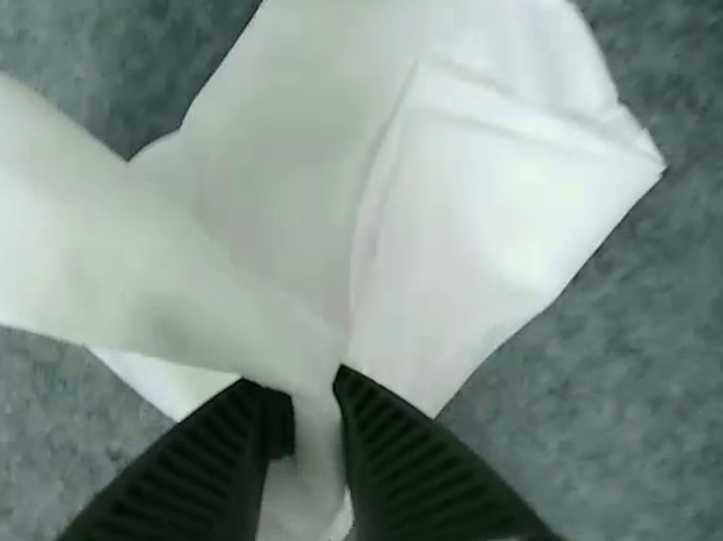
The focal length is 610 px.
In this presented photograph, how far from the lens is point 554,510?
23.1cm

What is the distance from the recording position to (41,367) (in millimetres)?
232

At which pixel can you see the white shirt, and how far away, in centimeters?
(453, 187), 17.8 centimeters

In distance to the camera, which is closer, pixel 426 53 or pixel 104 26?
pixel 426 53

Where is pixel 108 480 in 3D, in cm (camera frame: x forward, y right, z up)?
(23.5, -9.8, -8.1)

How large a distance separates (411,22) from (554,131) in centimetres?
5.4

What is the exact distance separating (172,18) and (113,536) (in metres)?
0.193

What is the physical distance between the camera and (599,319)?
0.223 m

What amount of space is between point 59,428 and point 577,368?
0.643ft

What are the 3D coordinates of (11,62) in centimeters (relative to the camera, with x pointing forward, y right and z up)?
(22.0, -12.7, 7.6)

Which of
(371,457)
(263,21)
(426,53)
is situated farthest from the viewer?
(263,21)

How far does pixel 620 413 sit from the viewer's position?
227 mm

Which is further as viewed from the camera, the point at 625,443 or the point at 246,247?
the point at 625,443

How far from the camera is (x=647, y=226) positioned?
0.720 ft

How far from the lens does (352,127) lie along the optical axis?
17.7 centimetres

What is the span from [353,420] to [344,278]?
85mm

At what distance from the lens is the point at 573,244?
7.19 inches

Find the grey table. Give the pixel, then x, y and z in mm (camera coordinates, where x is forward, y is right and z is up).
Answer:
(685, 394), at (225, 116, -44)

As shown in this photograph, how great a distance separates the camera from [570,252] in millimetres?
184
